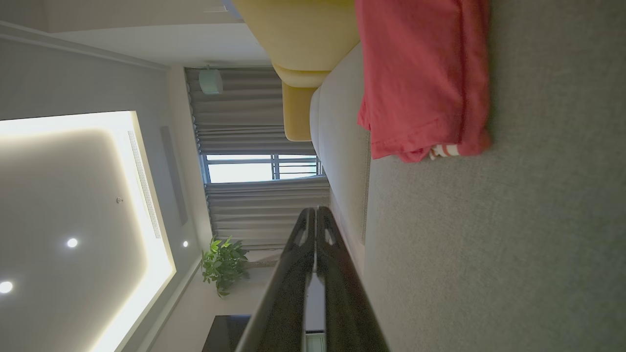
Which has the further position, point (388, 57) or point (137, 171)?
point (137, 171)

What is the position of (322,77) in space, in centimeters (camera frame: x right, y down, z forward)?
(6.3, -82.5, 168.8)

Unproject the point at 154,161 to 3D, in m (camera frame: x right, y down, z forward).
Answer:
(-2.019, -0.429, 3.028)

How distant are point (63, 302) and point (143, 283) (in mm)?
954

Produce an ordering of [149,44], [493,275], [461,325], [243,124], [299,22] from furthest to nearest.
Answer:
[243,124] > [149,44] > [299,22] > [461,325] > [493,275]

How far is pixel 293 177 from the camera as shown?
13.332 ft

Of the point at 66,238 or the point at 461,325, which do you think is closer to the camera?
the point at 461,325

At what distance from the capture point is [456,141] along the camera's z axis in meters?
0.146

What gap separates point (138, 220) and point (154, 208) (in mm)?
273

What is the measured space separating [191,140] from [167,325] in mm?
2497

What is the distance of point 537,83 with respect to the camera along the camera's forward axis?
0.113 metres

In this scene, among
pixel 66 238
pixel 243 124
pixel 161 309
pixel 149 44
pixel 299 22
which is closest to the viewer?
pixel 299 22

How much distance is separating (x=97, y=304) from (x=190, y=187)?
2128 millimetres

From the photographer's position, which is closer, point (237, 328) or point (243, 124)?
point (237, 328)

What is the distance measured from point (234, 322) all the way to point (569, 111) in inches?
133.00

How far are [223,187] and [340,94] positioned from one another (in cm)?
358.2

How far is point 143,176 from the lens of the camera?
2587 millimetres

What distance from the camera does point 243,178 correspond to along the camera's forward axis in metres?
4.014

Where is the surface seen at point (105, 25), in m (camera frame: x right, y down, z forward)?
(-1.341, -1.100, 1.477)

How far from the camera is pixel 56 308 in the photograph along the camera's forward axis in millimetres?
1582

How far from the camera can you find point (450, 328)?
18.1 cm

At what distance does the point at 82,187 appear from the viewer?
1864 millimetres

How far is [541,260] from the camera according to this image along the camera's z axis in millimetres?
114
